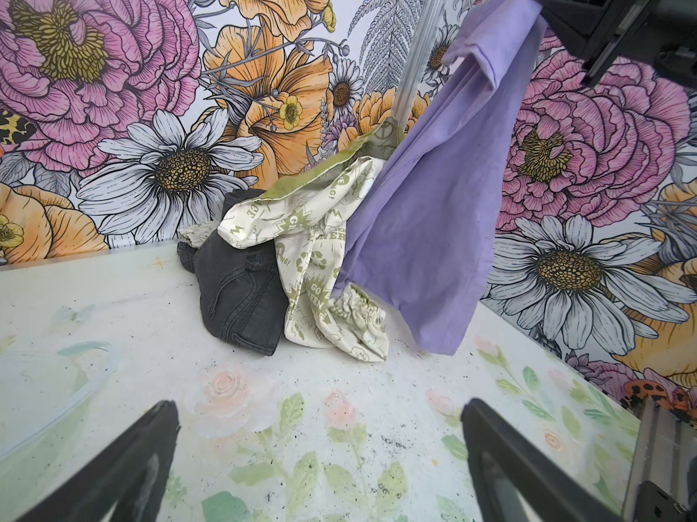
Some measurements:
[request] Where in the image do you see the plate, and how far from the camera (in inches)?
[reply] I'd need a view that shows the plate, and this one doesn't.
[request] Locate a dark charcoal-grey garment and estimate the distance from the camera (inches).
[reply] (239, 289), 16 inches
[request] Does the gap between the lens and point (108, 315) exceed 7.6 inches? Return a boolean.
[reply] true
